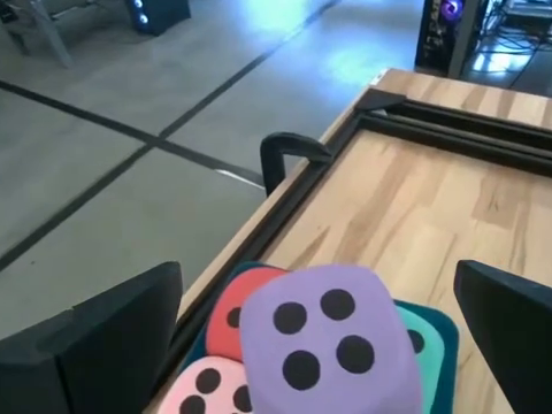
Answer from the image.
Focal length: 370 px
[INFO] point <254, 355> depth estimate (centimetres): 18
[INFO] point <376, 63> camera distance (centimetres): 245
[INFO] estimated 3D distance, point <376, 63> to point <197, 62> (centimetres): 129
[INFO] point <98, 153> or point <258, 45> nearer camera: point <98, 153>
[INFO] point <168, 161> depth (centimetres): 198
